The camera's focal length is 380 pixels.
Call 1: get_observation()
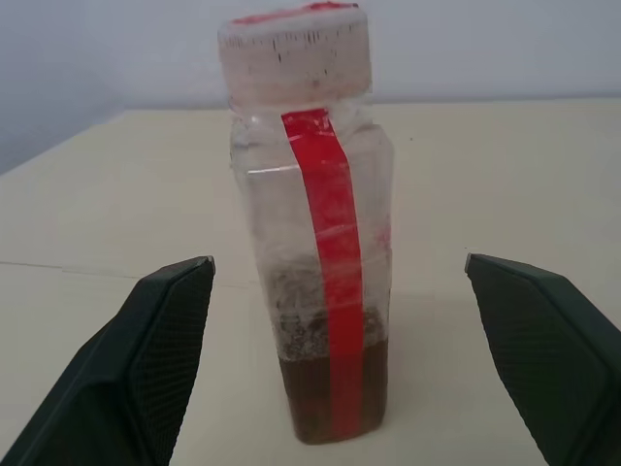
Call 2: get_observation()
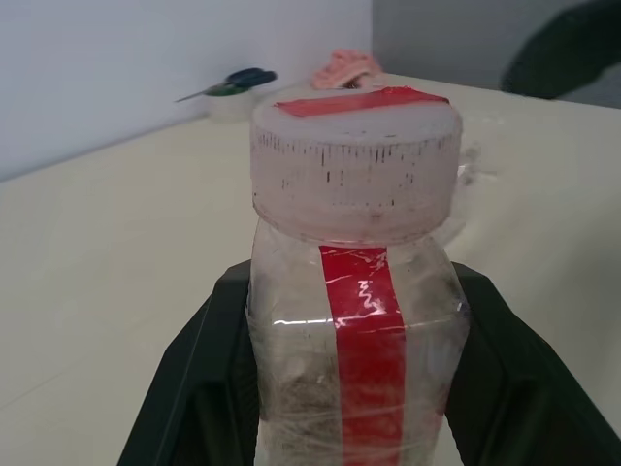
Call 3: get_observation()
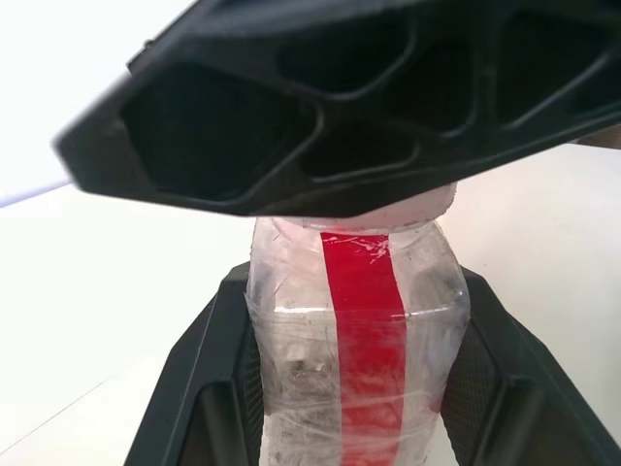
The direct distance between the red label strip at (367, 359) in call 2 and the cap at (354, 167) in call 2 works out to 3.0 centimetres.
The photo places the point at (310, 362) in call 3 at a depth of 6.4 centimetres.
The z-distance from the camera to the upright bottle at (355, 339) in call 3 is 6.1 centimetres.
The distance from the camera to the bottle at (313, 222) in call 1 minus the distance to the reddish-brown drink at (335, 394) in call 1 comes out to -4.2 centimetres.
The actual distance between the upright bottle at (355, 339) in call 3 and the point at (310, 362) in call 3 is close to 0.9 centimetres.
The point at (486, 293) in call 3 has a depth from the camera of 7.0 centimetres.
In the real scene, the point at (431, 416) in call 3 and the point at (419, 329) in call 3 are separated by 2.2 centimetres, point to point.
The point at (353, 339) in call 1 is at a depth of 14.0 centimetres.
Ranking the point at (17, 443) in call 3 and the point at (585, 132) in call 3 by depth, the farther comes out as the point at (17, 443) in call 3.
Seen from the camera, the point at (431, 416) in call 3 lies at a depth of 7.1 centimetres.
